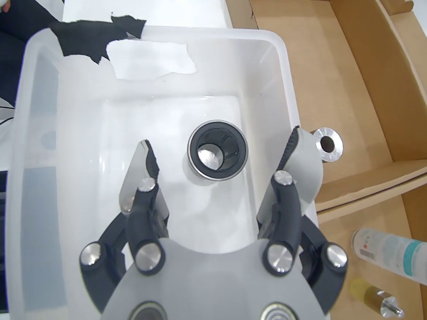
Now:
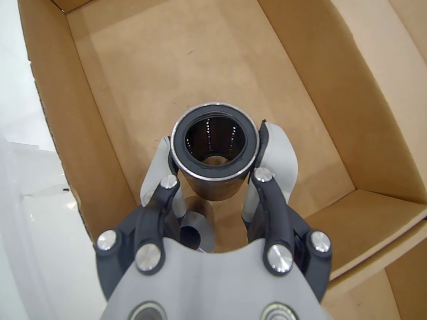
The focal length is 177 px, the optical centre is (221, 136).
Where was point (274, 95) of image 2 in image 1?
[351, 92]
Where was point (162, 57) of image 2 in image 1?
[289, 48]
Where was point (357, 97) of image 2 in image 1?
[406, 98]
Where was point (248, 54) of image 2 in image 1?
[338, 63]
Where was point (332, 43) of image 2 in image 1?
[396, 68]
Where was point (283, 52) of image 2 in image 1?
[357, 69]
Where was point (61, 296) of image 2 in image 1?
[183, 196]
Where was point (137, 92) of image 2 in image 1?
hidden
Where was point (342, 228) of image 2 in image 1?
[396, 169]
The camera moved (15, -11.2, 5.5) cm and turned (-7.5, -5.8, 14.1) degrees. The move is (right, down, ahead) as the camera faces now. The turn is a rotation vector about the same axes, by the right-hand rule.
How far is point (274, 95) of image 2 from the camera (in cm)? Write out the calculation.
In image 1: (351, 92)
Lens distortion: too large to triangulate
Estimated depth ~ 17.7 cm
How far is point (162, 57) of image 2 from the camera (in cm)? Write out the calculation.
In image 1: (289, 48)
Lens distortion: small
Without the rotation = (289, 48) rotated by (7.5, 5.8, -14.1) degrees = (287, -6)
Shift in x = 287 - 162 = 125 px
Pixels from centre = 287 - 221 = 66 px
Depth = (focal length * move right - pixels from centre * move ahead) / shift = (177 * 15 - 66 * 5.5) / 125 = (2655 - 363) / 125 = 2292 / 125 = 18.3 cm
